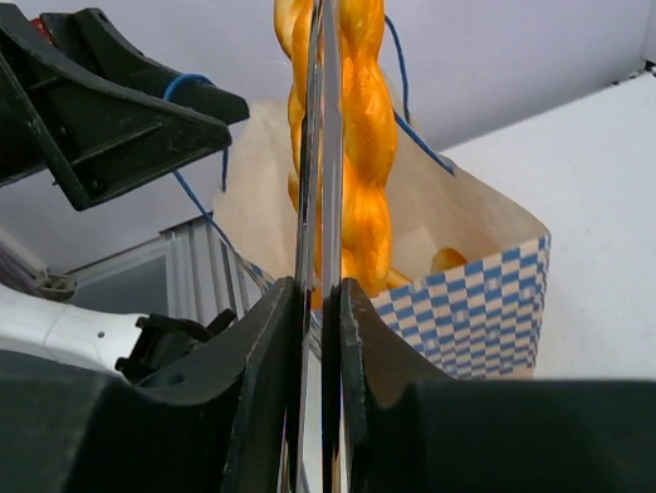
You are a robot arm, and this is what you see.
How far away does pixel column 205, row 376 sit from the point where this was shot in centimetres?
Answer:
7.7 cm
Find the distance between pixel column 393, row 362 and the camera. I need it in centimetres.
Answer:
8.5 cm
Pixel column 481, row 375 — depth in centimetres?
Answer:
41.9 cm
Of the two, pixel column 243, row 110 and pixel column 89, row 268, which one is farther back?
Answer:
Pixel column 89, row 268
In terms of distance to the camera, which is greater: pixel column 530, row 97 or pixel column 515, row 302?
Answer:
Pixel column 530, row 97
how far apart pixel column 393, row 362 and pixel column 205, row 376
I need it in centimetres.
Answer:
3.1 cm
